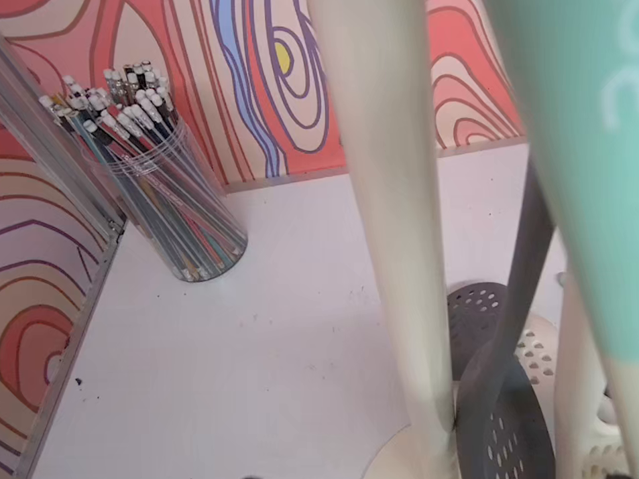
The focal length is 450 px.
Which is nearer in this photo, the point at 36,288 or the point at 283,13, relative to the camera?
the point at 283,13

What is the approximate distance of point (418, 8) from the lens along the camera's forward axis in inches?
2.65

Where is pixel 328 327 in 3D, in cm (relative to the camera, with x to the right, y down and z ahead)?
(1.3, 7.9, 43.8)

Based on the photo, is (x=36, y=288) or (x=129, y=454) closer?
(x=129, y=454)

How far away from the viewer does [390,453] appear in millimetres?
345

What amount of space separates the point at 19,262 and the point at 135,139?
0.704 ft

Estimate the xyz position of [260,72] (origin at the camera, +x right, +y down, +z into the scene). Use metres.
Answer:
(-0.058, -0.175, 0.541)

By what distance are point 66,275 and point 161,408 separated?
23.1 cm

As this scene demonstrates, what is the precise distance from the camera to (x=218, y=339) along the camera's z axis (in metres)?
0.464

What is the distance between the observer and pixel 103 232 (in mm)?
642

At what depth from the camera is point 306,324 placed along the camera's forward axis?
1.466 ft

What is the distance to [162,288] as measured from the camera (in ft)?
1.725

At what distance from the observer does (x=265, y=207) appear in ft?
1.877

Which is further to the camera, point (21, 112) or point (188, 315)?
point (21, 112)

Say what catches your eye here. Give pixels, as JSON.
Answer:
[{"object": "teal handle", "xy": [615, 134]}]

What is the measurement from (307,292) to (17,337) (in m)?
0.278

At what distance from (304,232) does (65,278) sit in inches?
10.64

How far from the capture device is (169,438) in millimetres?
412
